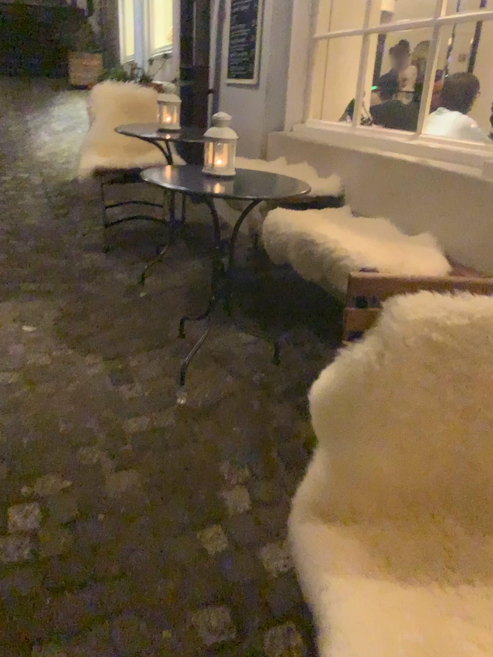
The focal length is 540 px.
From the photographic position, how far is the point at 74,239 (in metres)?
3.37

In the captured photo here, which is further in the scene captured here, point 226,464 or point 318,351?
point 318,351

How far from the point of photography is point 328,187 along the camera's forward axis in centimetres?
263

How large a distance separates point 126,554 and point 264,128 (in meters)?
2.66

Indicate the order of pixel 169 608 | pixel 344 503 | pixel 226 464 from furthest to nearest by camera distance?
pixel 226 464
pixel 169 608
pixel 344 503

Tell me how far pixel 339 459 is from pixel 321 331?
1529mm

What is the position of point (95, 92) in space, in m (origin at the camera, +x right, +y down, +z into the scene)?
(-0.94, -1.44, 3.41)

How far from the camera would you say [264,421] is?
1.92 m

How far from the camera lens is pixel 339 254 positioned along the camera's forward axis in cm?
194

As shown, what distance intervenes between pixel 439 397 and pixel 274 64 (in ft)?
9.25

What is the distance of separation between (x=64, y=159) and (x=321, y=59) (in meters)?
2.70

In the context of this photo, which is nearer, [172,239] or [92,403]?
[92,403]

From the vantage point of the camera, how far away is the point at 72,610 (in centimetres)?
128

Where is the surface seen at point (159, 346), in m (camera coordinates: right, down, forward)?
(-0.37, 0.11, 2.31)

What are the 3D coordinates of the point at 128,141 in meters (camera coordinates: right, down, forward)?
(-0.72, -1.11, 3.33)

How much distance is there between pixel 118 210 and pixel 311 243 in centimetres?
219

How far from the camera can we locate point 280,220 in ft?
7.64

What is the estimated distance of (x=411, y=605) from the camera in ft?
2.71

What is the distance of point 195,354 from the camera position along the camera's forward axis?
2.26m

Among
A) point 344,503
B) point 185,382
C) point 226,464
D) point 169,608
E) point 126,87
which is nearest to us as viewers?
point 344,503

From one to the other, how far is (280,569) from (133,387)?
0.92 m

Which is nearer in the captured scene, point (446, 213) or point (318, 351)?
point (446, 213)

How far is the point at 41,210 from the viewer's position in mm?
3768
